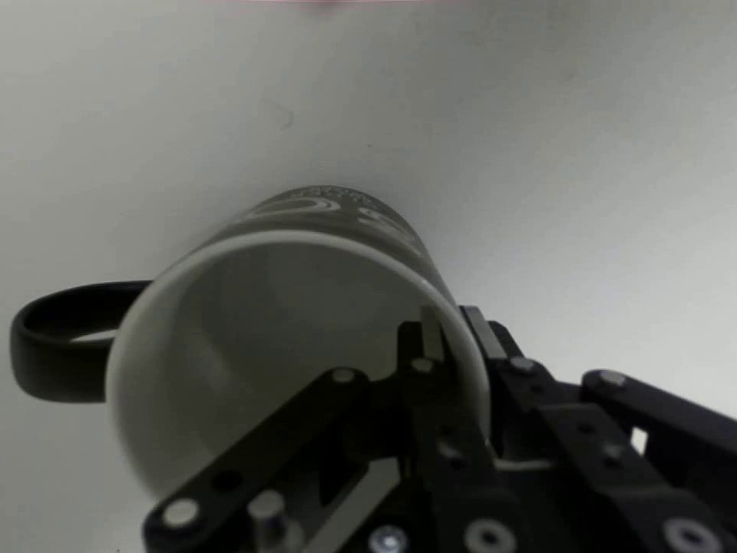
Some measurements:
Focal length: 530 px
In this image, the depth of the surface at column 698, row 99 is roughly 18.7 centimetres.
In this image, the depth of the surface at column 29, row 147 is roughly 19.8 centimetres.
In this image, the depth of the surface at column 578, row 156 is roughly 19.3 centimetres.
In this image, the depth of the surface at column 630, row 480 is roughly 8.2 centimetres.
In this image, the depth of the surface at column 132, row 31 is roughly 18.5 centimetres.
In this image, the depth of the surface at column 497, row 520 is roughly 7.3 centimetres.
